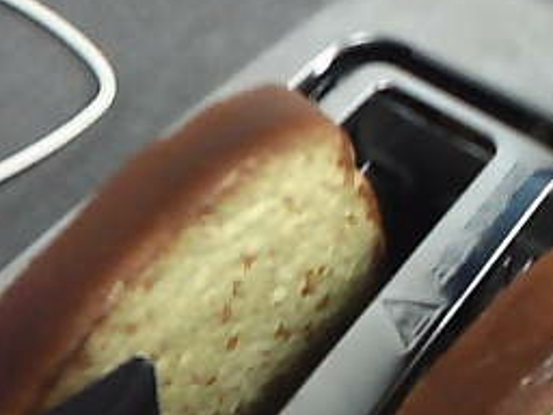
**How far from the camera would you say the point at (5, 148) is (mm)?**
about 491 mm

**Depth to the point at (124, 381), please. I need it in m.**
about 0.118 m

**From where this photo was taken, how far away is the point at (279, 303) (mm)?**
about 216 mm

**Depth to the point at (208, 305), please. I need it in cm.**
about 19.3 cm

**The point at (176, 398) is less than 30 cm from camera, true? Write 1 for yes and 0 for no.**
1

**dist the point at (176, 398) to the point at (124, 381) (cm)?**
about 8.4 cm

